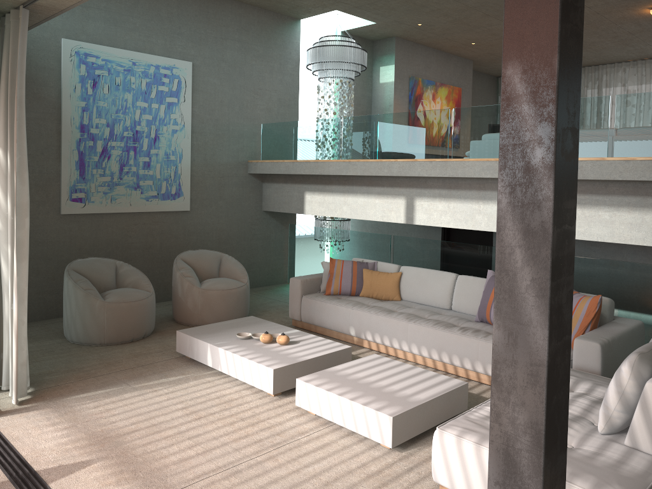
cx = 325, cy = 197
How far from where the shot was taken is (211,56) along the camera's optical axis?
8001 mm

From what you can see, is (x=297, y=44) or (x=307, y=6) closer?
(x=307, y=6)

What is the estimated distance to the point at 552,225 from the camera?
1139mm

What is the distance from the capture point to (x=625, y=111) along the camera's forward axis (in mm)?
4993

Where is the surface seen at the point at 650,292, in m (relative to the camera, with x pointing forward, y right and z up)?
(5.40, 3.11, -0.91)

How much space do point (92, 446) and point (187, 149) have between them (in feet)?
15.6

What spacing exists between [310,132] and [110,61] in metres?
2.72

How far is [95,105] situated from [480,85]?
30.2 feet

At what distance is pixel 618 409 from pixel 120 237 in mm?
5937

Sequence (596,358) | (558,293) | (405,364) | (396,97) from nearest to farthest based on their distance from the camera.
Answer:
(558,293) → (596,358) → (405,364) → (396,97)

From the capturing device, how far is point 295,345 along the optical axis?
4.97 metres

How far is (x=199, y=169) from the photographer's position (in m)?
7.94

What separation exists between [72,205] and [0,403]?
2962 millimetres

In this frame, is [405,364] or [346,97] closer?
[405,364]

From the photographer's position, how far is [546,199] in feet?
3.75

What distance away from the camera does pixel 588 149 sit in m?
5.22

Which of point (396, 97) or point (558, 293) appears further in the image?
point (396, 97)

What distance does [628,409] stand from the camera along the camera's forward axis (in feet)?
9.72

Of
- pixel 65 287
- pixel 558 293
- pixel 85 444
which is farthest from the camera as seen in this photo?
pixel 65 287

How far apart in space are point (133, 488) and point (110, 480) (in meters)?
0.17

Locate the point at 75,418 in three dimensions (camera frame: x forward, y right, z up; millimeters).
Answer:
(3956, -1762, -1557)

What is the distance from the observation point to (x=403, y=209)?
6840mm

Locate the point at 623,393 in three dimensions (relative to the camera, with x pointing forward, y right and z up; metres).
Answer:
(2.95, 1.56, -1.03)
